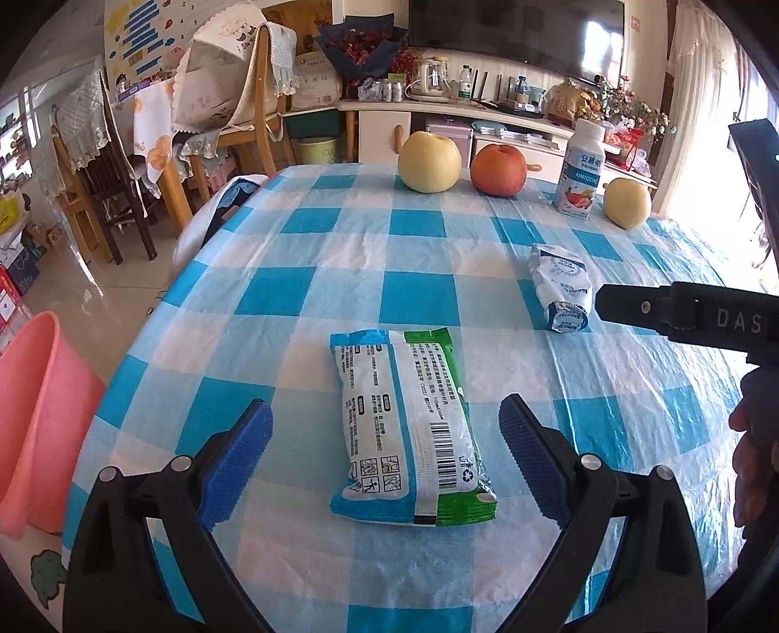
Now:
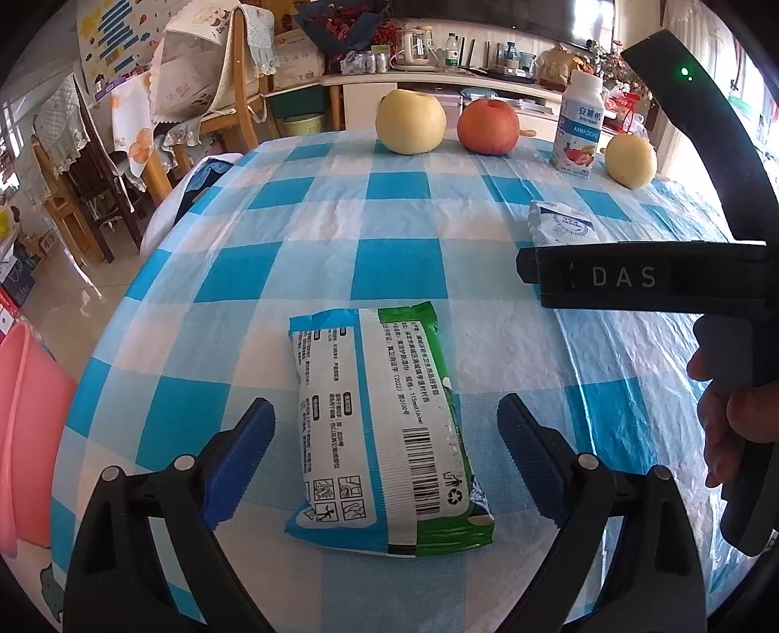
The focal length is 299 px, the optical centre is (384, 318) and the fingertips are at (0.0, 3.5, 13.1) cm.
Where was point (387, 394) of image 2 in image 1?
[416, 396]
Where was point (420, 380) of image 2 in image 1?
[441, 388]
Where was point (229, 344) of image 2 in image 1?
[271, 352]
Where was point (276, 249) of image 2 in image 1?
[311, 273]
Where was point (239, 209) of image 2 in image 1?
[272, 231]
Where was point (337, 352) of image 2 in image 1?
[375, 363]
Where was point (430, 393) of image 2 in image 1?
[448, 397]
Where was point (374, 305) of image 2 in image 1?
[400, 328]
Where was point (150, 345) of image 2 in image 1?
[189, 348]
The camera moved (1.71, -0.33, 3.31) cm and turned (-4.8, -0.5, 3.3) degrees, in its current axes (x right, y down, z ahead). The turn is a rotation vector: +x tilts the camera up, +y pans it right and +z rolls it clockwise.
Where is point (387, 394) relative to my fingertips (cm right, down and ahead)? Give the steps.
Same point in image 1: (416, 396)
Lens distortion: small
With the camera's turn undone = (416, 396) rotated by (4.8, 0.5, -3.3) degrees = (422, 368)
Parallax in x = 422 - 387 = 35 px
Pixels from centre = 422 - 384 = 38 px
Depth = (focal length × move right - pixels from centre × move ahead) / parallax = (299 × 1.71 - 38 × 3.31) / 35 = (511.29 - 125.78) / 35 = 385.51 / 35 = 11.0 cm
Right of the camera = (x - centre x) × depth / focal length = (387 - 384) × 11.0 / 299 = 0.1 cm
Down from the camera = (y - centre y) × depth / focal length = (394 - 318) × 11.0 / 299 = 2.8 cm
Offset = (right, down, depth) - fingertips = (0.1, 2.8, 11.0) - (0.0, 3.5, 13.1) = (0.1, -0.7, -2.1) cm
Between the fingers? maybe
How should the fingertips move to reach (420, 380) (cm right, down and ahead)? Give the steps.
Same point in image 1: (441, 388)
Lens distortion: small
With the camera's turn undone = (441, 388) rotated by (4.8, 0.5, -3.3) degrees = (446, 359)
Parallax in x = 446 - 420 = 26 px
Pixels from centre = 446 - 384 = 62 px
Depth = (focal length × move right - pixels from centre × move ahead) / parallax = (299 × 1.71 - 62 × 3.31) / 26 = (511.29 - 205.22) / 26 = 306.07 / 26 = 11.8 cm
Right of the camera = (x - centre x) × depth / focal length = (420 - 384) × 11.8 / 299 = 1.4 cm
Down from the camera = (y - centre y) × depth / focal length = (380 - 318) × 11.8 / 299 = 2.4 cm
Offset = (right, down, depth) - fingertips = (1.4, 2.4, 11.8) - (0.0, 3.5, 13.1) = (1.4, -1.1, -1.3) cm
Between the fingers? maybe
